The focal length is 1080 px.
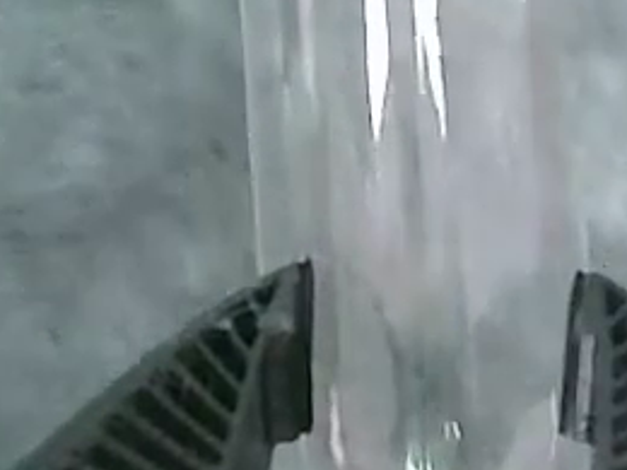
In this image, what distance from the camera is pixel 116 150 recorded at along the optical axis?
6.33 inches

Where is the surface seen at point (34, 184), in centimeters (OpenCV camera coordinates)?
(-3.9, -0.7, 16.1)

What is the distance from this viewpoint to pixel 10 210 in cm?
16.1

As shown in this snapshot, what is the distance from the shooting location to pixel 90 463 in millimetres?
102

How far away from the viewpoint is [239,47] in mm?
161

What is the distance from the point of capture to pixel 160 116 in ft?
0.528

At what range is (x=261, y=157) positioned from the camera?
15.8 cm

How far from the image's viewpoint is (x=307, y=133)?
0.459ft

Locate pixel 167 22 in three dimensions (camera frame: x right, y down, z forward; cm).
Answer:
(-2.1, -3.1, 16.1)

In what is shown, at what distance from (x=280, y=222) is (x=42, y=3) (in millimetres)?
49

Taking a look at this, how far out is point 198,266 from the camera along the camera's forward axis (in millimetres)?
161

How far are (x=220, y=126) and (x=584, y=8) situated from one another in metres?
0.059
